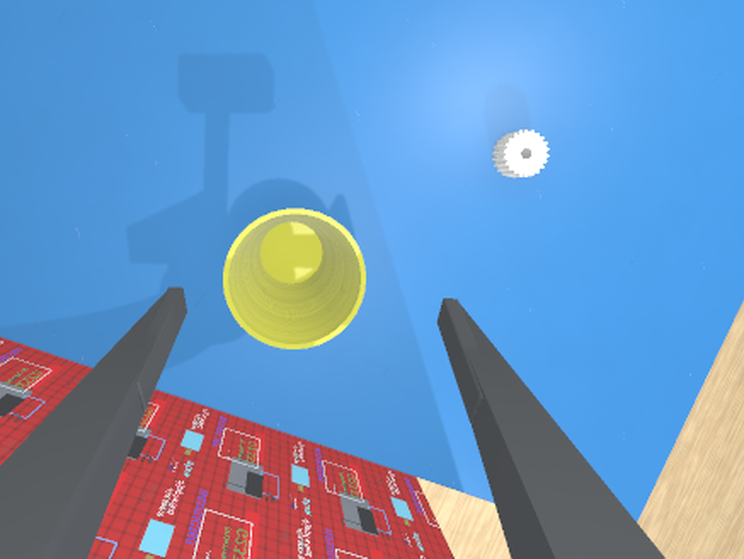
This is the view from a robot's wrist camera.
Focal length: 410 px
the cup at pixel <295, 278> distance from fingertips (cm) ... 19
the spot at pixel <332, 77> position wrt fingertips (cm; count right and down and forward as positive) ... (1, -4, 23)
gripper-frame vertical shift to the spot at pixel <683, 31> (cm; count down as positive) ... -6
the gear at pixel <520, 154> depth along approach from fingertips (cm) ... 20
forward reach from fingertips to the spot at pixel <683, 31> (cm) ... 28
